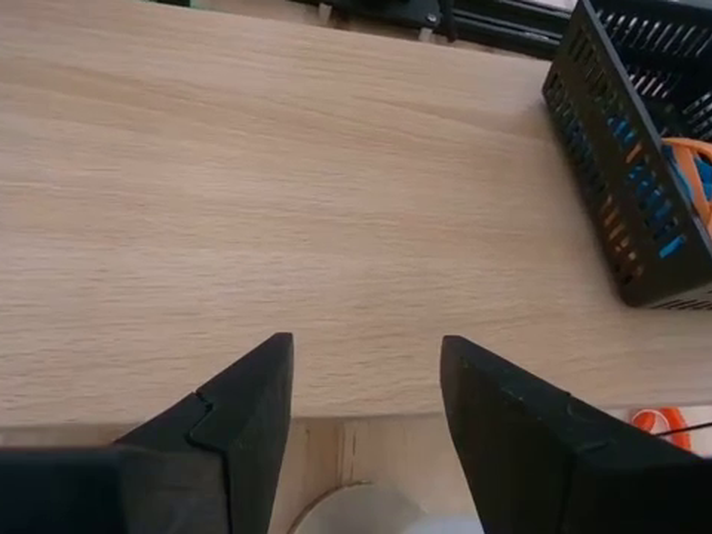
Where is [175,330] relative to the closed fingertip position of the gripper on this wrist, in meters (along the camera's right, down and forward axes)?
(-0.065, 0.002, 0.049)

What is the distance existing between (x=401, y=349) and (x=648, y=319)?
0.381ft

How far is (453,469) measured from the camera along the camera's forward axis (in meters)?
0.307

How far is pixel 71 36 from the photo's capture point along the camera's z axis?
8.06 inches

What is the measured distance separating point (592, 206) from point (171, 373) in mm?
193

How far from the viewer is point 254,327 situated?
0.543 ft

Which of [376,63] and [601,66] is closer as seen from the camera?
[601,66]

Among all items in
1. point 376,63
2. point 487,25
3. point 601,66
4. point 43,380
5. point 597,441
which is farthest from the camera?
point 487,25

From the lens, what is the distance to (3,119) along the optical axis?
17.7 cm

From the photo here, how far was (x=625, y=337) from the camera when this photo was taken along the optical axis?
205 millimetres

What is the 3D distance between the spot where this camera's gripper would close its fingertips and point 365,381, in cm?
6.1

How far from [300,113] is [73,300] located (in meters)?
0.123

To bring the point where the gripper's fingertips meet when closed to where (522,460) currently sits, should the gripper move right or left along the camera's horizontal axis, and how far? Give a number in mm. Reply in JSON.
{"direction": "right", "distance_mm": 20}

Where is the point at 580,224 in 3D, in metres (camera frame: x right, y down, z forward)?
(0.104, -0.020, 0.228)

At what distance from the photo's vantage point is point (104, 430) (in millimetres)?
143

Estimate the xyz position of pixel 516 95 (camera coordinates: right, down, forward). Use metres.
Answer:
(0.086, -0.091, 0.261)

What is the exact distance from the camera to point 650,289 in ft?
0.628

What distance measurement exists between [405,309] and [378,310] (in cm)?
1.1

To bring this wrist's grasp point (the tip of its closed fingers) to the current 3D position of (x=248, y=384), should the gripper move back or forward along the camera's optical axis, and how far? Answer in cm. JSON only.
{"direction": "back", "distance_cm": 3.3}

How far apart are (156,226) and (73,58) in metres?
0.092

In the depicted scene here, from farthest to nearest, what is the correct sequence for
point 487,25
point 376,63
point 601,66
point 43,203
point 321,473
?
point 487,25
point 321,473
point 376,63
point 601,66
point 43,203

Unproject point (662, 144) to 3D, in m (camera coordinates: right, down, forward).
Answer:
(0.112, -0.045, 0.181)

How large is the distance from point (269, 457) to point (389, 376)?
95 mm

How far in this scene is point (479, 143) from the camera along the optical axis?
23.7 centimetres

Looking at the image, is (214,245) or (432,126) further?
(432,126)

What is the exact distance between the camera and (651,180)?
0.604 feet

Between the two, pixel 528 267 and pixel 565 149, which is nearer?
pixel 528 267
